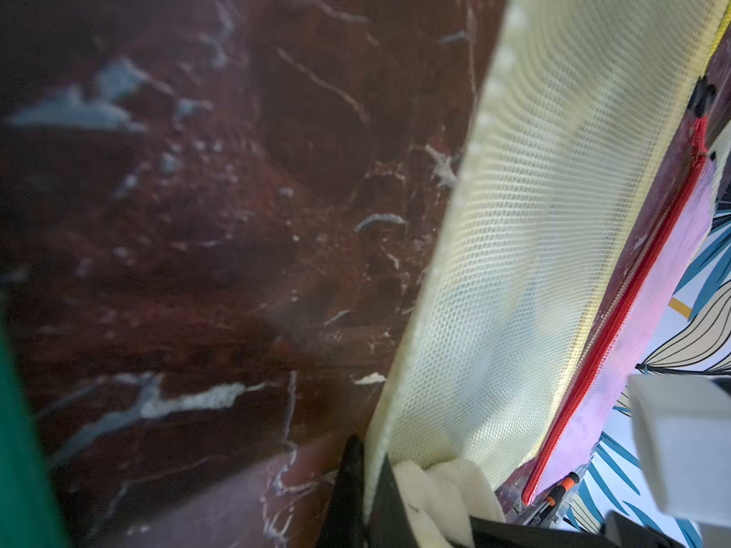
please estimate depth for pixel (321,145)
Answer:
6.7 centimetres from the camera.
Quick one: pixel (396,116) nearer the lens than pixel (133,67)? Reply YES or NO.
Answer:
NO
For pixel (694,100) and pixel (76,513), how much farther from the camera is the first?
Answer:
Around 13.8 centimetres deeper.
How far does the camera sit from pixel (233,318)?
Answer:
Looks like 6.8 centimetres.
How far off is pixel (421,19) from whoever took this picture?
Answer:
Pixel (421,19) sits about 7.1 centimetres away.
